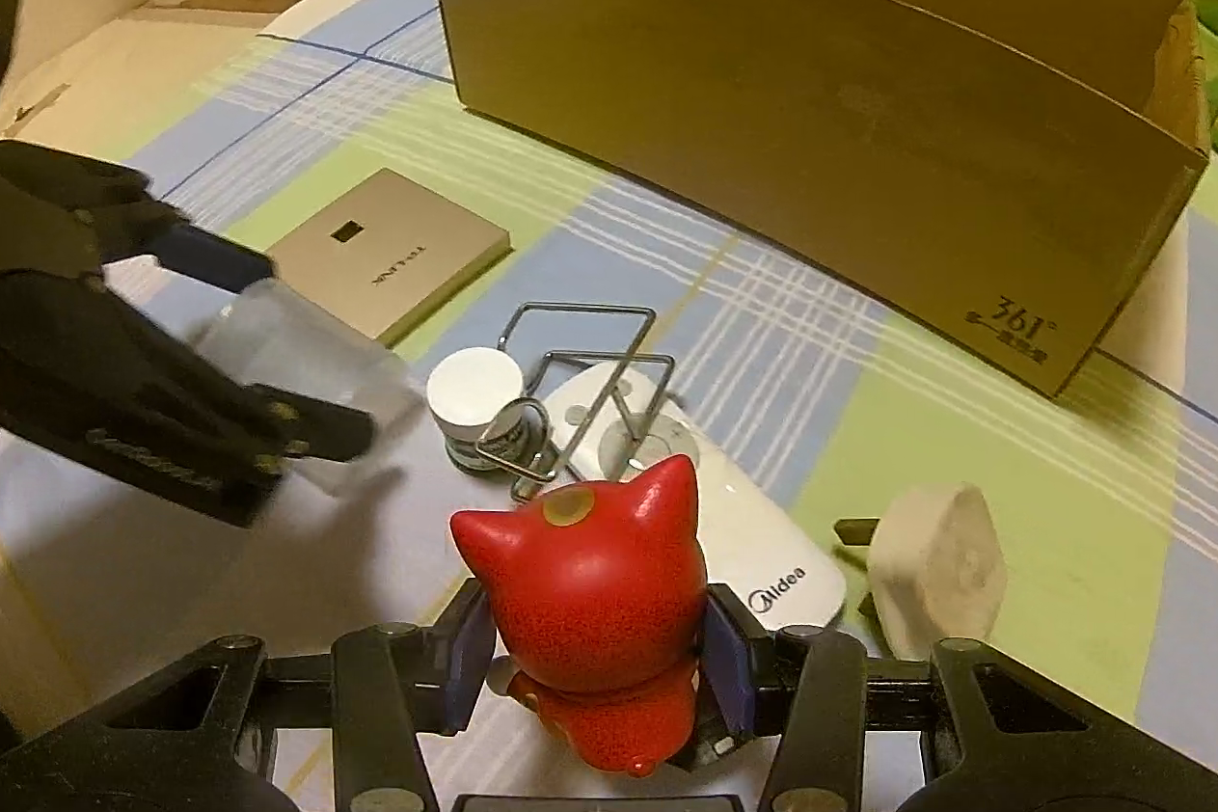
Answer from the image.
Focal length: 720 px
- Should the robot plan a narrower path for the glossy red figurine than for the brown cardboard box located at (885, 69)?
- Yes.
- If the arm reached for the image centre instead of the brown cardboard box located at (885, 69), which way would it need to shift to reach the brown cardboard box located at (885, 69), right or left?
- Right.
